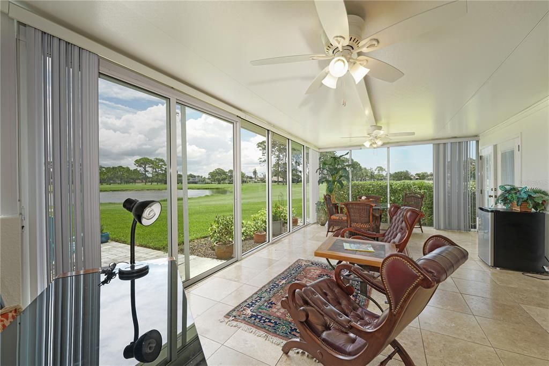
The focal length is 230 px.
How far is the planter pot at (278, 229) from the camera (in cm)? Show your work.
Edge pixels: (277, 220), (277, 236)
Real size ≈ 37.8 cm
Size in pixels = 236 - 220 = 16 px
Distance = focal length * real size / size in pixels = 230 * 37.8 / 16 = 543.4 cm
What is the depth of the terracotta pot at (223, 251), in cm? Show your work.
Edge pixels: (214, 250), (233, 250)
Real size ≈ 31.8 cm
Size in pixels = 233 - 214 = 19 px
Distance = focal length * real size / size in pixels = 230 * 31.8 / 19 = 384.9 cm
